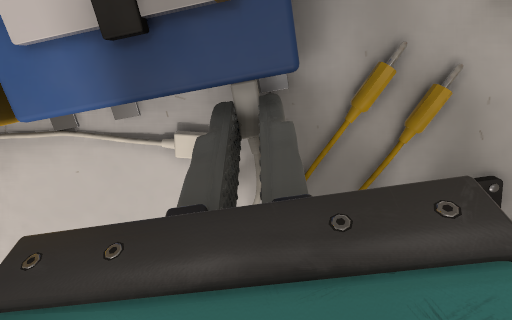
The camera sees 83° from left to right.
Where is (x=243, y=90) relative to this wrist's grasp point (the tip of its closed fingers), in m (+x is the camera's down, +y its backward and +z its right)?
(-0.011, 0.009, -0.003)

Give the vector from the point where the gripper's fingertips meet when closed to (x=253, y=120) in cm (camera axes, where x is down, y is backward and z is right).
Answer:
(0.4, 0.4, 0.2)

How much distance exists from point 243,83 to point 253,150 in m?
0.035

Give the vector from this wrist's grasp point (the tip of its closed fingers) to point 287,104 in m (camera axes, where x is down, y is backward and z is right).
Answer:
(-0.012, -0.036, 0.024)

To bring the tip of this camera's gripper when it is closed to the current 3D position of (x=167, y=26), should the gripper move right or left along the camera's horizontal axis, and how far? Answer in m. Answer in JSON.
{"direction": "left", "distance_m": 0.030}

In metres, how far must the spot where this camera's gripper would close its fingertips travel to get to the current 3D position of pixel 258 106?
0.014

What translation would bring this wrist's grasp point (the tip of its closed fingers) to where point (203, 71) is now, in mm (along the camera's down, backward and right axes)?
(-11, 38, -17)

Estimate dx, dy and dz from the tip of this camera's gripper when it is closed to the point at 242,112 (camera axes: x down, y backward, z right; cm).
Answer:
(0.0, 0.5, -0.4)

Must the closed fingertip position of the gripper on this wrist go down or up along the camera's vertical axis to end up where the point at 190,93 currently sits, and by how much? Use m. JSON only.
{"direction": "up", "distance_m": 0.020}

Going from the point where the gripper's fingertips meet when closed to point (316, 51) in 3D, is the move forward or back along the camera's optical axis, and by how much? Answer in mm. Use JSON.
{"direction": "forward", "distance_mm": 24}

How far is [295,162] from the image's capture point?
0.318 feet

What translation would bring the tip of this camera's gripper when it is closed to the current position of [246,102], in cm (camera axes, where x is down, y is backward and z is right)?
(-0.5, 0.7, -0.2)

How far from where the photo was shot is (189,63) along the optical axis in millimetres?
113

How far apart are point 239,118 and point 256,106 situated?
0.011 meters

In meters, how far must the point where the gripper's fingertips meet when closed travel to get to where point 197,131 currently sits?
0.058

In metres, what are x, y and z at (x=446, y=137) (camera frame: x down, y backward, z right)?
(-0.015, -0.187, 0.123)

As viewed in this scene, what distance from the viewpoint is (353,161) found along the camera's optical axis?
19.6cm

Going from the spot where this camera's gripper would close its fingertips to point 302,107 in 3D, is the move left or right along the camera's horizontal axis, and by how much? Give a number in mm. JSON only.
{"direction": "right", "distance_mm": 33}

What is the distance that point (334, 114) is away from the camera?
0.187 metres
